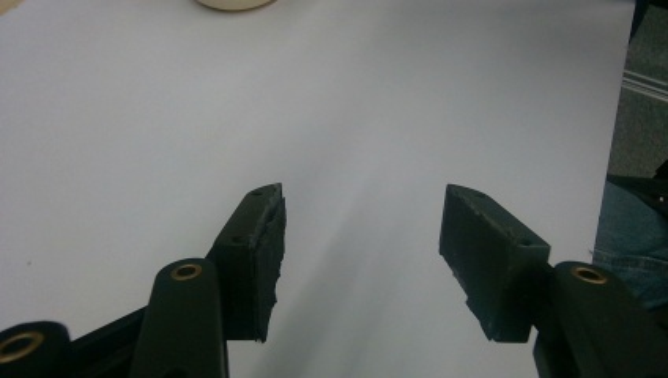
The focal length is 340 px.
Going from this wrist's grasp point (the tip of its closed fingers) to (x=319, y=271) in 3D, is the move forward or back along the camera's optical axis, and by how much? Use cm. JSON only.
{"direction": "forward", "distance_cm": 8.3}

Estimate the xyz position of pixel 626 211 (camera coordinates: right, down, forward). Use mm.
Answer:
(274, 21, 319)

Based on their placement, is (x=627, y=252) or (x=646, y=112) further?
(x=646, y=112)

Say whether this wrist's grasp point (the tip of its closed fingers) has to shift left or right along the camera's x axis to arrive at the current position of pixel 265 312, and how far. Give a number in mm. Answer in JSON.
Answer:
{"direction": "left", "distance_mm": 26}

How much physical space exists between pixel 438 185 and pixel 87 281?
0.218 m

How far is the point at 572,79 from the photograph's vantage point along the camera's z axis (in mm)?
267

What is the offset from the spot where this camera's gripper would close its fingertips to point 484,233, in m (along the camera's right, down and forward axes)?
(0.026, 0.003, -0.032)

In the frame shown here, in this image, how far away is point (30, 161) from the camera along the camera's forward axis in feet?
0.761

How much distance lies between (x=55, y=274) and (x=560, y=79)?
37.1 cm

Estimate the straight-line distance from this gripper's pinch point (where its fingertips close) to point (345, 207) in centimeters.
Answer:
10.3

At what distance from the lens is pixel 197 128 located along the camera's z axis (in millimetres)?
245

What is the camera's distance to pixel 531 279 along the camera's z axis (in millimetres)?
71

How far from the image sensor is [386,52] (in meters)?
0.281

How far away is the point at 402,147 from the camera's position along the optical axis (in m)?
0.237

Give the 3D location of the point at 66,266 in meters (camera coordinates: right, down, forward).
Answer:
(-0.156, 0.045, 0.198)

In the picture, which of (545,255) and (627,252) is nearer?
(545,255)

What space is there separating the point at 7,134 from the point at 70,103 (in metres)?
0.045

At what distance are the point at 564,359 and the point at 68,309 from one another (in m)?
0.228

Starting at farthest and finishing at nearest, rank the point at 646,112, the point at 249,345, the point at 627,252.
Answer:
1. the point at 646,112
2. the point at 627,252
3. the point at 249,345

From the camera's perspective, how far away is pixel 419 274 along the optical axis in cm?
19.6

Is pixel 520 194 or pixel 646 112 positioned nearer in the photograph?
pixel 520 194

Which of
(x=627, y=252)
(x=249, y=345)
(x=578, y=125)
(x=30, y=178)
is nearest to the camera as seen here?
(x=249, y=345)

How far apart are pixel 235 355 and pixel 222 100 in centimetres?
17.6

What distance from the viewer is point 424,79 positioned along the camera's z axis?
0.266m

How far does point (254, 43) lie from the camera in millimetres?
286

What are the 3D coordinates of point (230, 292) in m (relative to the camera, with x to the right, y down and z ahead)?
(-0.022, 0.022, 0.073)

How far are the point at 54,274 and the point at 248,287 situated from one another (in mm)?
191
